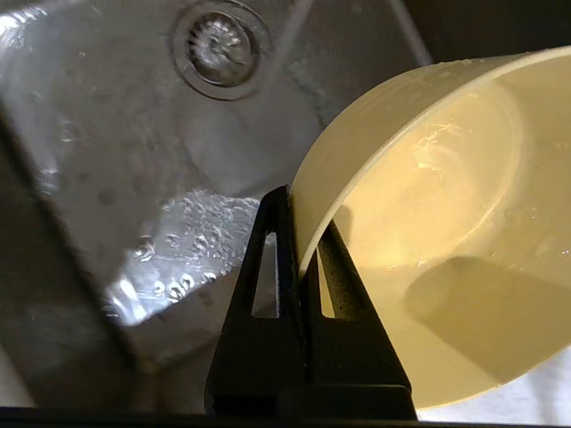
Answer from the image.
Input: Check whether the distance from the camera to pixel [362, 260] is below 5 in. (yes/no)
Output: no
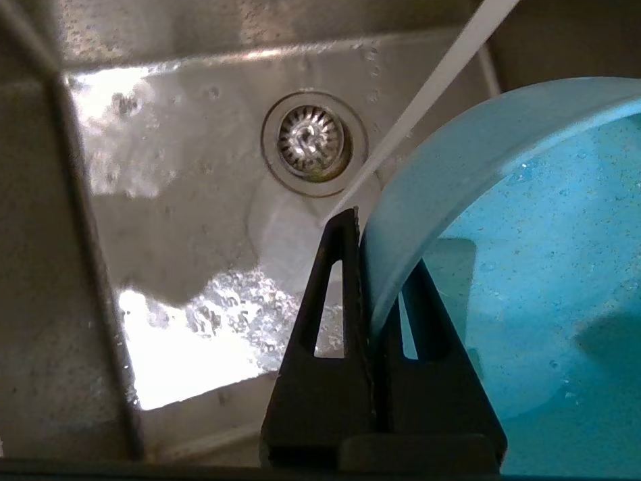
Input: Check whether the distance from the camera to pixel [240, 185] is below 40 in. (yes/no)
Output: yes
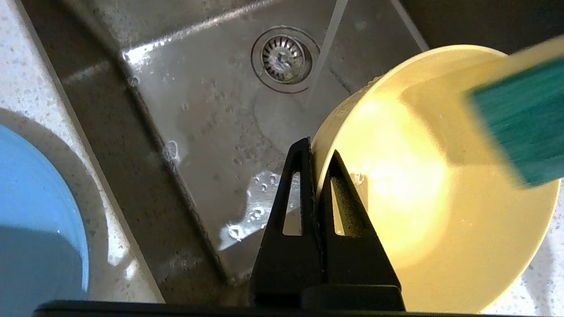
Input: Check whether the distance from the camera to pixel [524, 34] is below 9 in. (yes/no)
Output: no
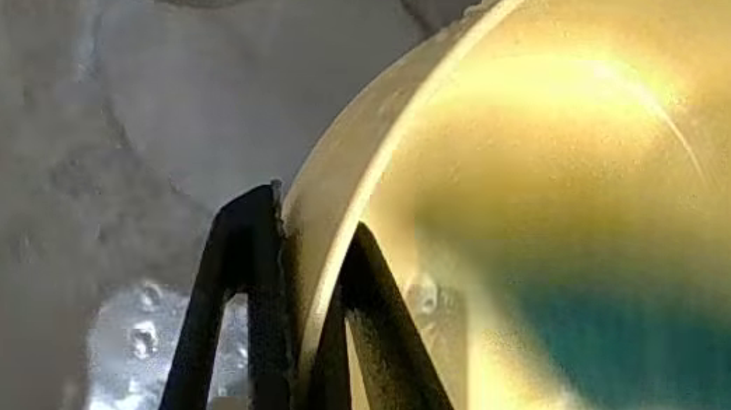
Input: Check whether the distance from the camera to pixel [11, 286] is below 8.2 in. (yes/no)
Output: no
